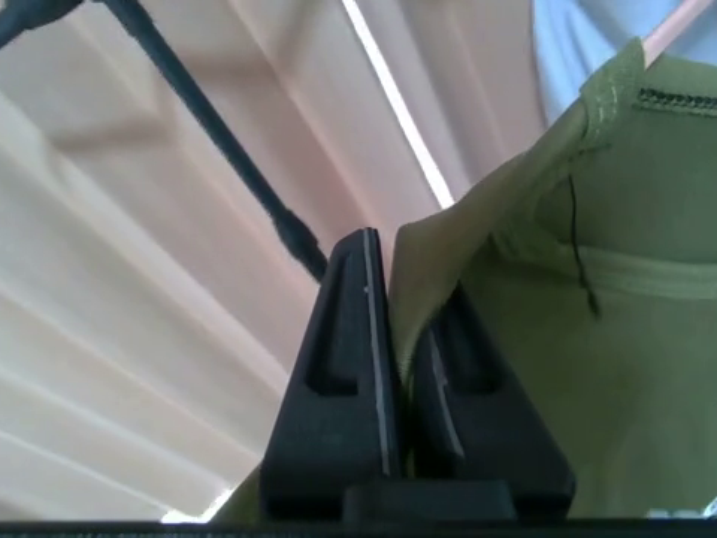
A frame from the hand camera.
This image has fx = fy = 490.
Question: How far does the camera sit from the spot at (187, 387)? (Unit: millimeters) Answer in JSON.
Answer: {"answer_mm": 1020}

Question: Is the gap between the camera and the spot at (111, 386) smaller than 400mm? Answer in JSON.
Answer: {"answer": false}

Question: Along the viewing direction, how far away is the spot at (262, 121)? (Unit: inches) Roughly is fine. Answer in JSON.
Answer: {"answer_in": 26}

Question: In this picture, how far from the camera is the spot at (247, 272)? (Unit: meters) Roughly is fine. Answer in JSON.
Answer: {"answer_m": 0.84}

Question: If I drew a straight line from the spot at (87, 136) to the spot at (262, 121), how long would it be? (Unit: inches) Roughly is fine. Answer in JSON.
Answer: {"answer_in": 10}

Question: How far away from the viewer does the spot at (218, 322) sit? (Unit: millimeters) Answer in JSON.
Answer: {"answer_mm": 920}

